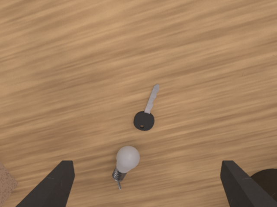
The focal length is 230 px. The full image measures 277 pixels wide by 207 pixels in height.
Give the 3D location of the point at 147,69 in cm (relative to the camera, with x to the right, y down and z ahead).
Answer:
(0.8, -3.2, 21.9)

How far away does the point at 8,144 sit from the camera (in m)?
0.262

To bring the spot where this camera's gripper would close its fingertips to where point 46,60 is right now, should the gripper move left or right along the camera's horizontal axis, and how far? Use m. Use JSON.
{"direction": "left", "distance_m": 0.091}

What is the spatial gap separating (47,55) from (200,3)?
143 mm

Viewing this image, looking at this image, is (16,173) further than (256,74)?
Yes

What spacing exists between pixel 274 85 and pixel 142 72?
125mm

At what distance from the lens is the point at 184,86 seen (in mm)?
224

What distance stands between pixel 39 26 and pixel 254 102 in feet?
0.698

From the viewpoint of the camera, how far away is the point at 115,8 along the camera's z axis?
7.83 inches

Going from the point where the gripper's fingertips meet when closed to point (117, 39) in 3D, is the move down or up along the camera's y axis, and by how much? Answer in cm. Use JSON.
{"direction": "up", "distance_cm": 10.0}

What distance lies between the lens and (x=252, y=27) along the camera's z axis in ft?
0.657

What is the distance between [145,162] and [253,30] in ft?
0.559

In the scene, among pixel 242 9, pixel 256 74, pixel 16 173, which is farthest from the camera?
pixel 16 173

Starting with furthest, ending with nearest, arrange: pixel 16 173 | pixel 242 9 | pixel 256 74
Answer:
pixel 16 173 > pixel 256 74 > pixel 242 9

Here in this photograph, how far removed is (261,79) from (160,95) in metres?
0.095

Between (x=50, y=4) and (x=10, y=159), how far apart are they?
18.0 centimetres

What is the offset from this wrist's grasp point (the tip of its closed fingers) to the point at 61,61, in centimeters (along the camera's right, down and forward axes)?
(-7.8, -8.2, 6.6)

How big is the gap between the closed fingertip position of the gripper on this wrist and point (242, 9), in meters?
0.151

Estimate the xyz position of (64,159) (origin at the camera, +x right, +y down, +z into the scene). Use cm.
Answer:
(-8.3, 6.4, 26.7)

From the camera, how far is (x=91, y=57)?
8.56 inches

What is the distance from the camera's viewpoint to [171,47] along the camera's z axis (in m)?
0.210

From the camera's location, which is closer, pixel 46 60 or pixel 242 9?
pixel 242 9

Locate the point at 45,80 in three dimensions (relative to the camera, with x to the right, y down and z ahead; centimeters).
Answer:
(-9.1, -2.2, 22.9)

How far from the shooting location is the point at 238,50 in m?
0.209

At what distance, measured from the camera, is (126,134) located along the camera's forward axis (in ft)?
0.818

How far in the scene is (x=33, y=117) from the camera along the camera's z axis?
0.246m
